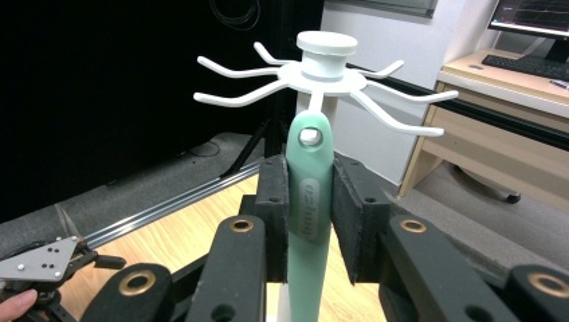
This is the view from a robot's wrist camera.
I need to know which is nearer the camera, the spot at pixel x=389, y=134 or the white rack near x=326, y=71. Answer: The white rack near x=326, y=71 is the nearer one.
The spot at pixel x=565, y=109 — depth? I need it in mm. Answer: It's about 1003 mm away.
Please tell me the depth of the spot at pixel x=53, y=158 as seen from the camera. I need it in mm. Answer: 1179 mm or so.
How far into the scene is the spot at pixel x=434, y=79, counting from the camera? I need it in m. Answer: Estimated at 1.297 m.
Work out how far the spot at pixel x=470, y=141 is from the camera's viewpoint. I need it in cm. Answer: I'd say 130.5 cm.
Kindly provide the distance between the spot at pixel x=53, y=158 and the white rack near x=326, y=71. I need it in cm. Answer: Best guess: 142.9 cm.
